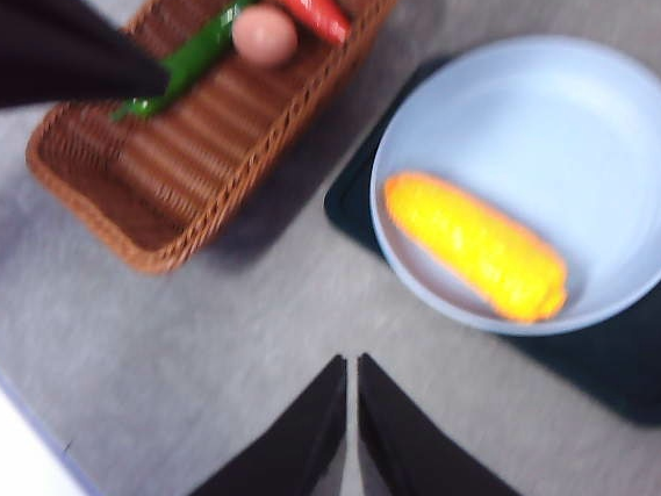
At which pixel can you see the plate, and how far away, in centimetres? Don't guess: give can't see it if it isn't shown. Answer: (572, 129), 35.8 cm
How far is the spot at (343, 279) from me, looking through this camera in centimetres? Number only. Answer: 37.9
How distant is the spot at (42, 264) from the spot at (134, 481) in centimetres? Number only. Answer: 20.9
